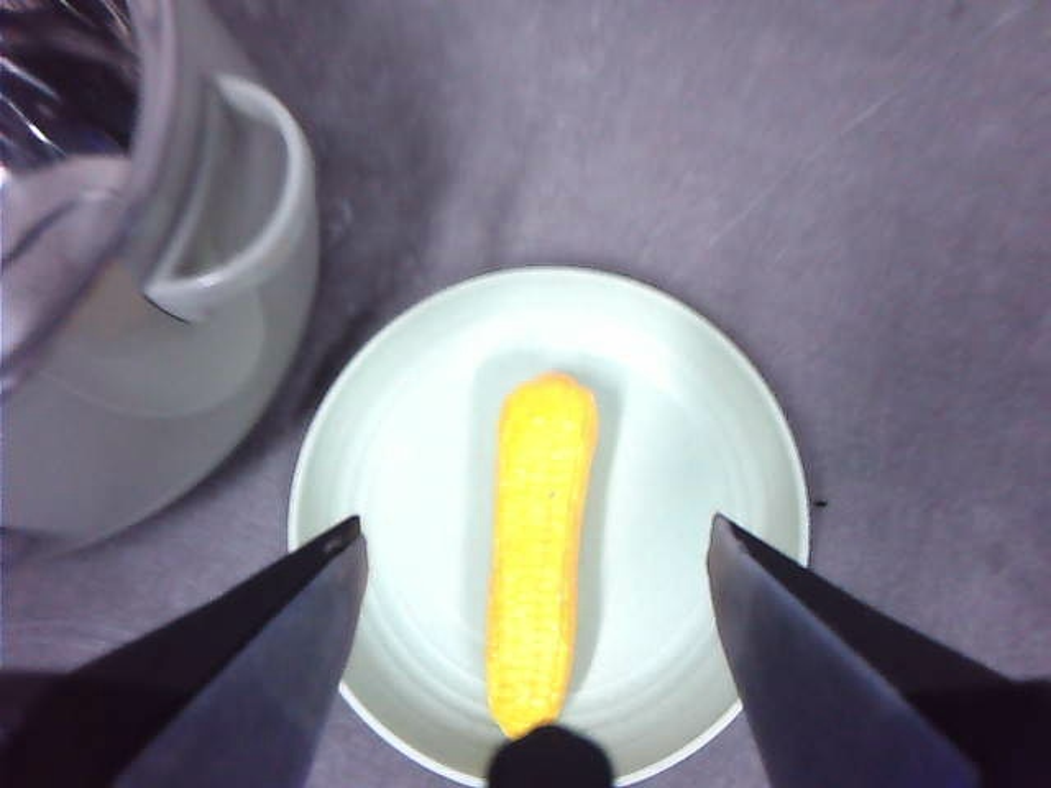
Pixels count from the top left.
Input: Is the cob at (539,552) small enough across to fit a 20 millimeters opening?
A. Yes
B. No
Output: B.
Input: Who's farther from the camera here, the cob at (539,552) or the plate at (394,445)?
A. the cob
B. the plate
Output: B.
